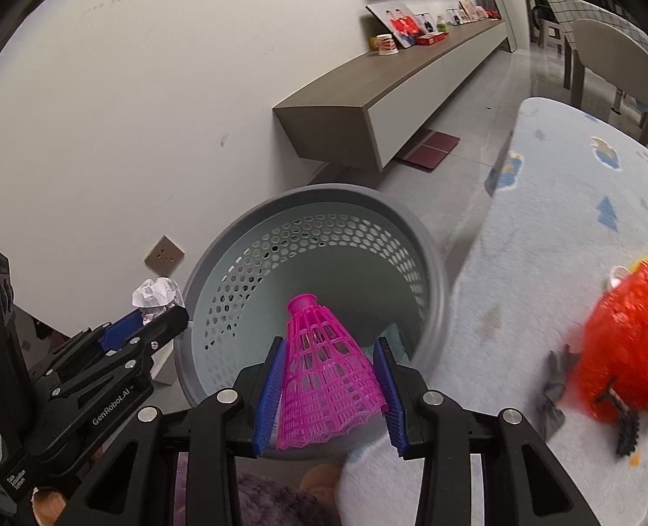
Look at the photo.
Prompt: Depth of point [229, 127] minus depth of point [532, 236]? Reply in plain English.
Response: From the viewpoint, point [229, 127] is farther than point [532, 236] by approximately 441 mm.

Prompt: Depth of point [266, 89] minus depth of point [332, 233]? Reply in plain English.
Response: From the viewpoint, point [266, 89] is farther than point [332, 233] by approximately 325 mm.

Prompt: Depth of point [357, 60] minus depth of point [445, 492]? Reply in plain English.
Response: From the viewpoint, point [357, 60] is farther than point [445, 492] by approximately 748 mm.

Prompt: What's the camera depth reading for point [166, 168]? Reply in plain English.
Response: Looking through the camera, point [166, 168] is about 553 mm away.

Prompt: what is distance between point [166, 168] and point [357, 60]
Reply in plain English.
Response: The real-world distance between point [166, 168] and point [357, 60] is approximately 756 mm.

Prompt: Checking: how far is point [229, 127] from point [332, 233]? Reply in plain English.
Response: As the crow flies, point [229, 127] to point [332, 233] is 524 mm.

